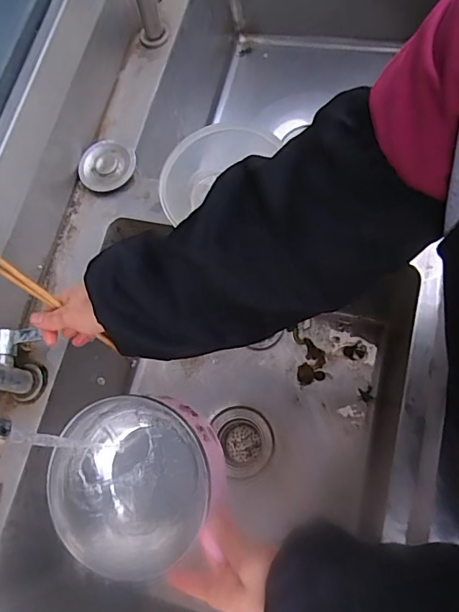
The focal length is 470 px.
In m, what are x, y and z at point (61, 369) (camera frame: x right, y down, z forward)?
(-0.218, 0.082, 0.615)

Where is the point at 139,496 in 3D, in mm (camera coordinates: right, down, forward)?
(-93, 197, 491)

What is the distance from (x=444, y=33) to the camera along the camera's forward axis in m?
0.228

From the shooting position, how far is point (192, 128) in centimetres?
91.5

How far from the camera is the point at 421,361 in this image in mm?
539

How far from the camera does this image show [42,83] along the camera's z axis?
26.73 inches

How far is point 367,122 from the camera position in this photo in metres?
0.277

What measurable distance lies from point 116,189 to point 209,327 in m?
0.338

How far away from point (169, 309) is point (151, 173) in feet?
1.565

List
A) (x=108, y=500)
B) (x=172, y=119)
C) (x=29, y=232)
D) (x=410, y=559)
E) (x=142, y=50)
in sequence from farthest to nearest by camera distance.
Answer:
(x=172, y=119)
(x=142, y=50)
(x=29, y=232)
(x=108, y=500)
(x=410, y=559)

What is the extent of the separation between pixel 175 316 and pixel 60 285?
29.3 cm

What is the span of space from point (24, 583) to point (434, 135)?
689 millimetres

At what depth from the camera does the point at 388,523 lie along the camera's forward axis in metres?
0.497

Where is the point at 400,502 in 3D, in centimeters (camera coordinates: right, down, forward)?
(18.1, 20.7, 50.1)

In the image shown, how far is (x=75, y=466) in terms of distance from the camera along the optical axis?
0.488 meters

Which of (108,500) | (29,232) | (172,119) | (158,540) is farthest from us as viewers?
(172,119)

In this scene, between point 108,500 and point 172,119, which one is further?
point 172,119

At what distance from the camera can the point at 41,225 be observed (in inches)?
25.99

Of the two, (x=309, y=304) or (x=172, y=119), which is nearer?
(x=309, y=304)

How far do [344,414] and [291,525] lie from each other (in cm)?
18.6

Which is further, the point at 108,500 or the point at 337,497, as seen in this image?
the point at 337,497

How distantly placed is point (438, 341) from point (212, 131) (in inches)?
14.60

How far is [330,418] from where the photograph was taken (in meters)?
0.756
